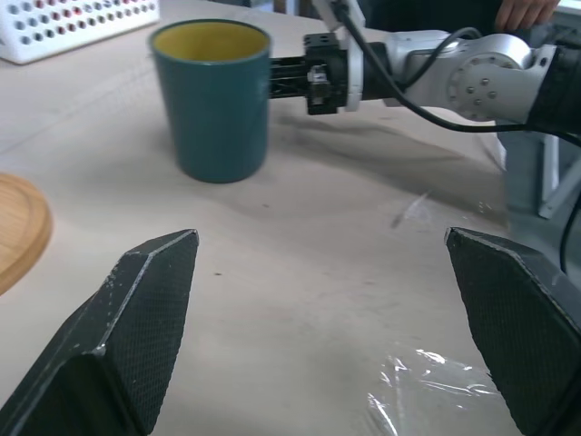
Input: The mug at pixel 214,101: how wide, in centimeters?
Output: My estimate is 7.0 cm.
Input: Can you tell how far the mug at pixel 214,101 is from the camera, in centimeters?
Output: Looks like 23.1 cm.
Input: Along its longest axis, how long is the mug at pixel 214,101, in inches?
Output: I'd say 4.6 in.
